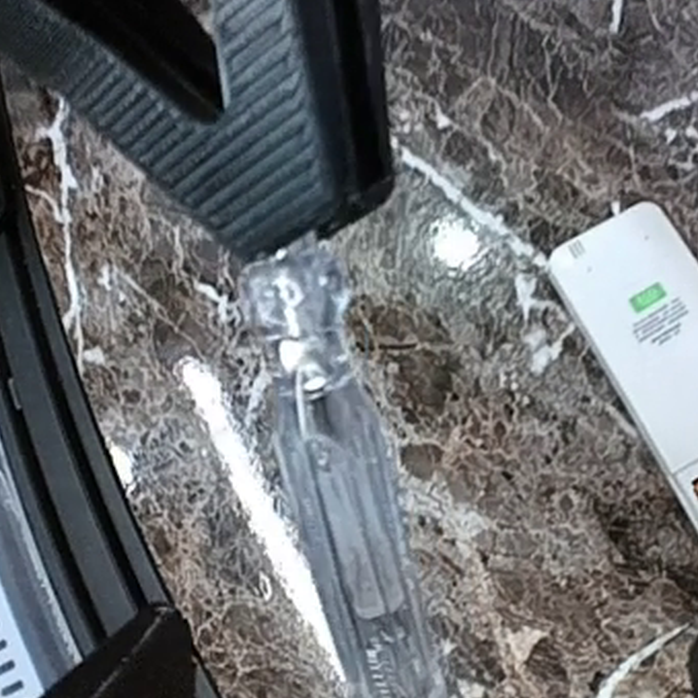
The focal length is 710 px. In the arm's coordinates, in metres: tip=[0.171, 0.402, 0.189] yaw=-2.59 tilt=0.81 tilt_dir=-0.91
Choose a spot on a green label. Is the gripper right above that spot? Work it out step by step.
Green label: at (653, 295)
Going straight down, the gripper lands at: (446, 650)
Error right in the picture ≈ 0.065 m
Error up in the picture ≈ 0.111 m
Picture right, in the arm's axes = (cos(yaw), sin(yaw)) = (cos(-2.59), sin(-2.59)) = (-0.852, -0.524)
Picture up, in the arm's axes = (-sin(yaw), cos(yaw)) = (0.524, -0.852)
Move = error right × picture right + error up × picture up = 0.065 × (-0.852, -0.524) + 0.111 × (0.524, -0.852) = (0.003, -0.129) m
Target = tip + move = (0.171, 0.402) + (0.003, -0.129) = (0.174, 0.273) m
Distance to move = √(0.003² + (-0.129)²) = 0.129 m
Lined up (within 0.02 m)? 0.129 ≥ 0.02, so no
